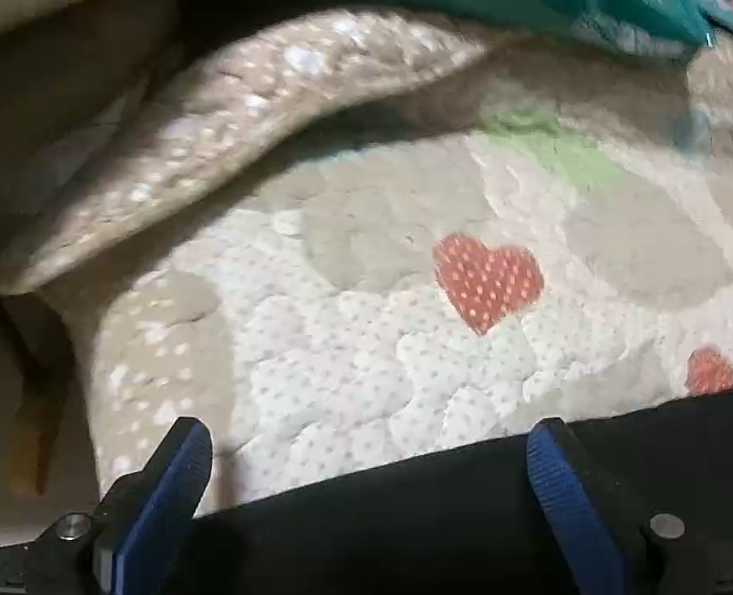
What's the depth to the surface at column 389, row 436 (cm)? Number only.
13.7
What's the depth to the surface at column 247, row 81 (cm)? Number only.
17.4
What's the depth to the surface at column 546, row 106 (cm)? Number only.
26.4
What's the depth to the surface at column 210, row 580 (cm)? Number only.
9.0
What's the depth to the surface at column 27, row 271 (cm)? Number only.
14.8
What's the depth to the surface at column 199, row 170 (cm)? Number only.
16.1
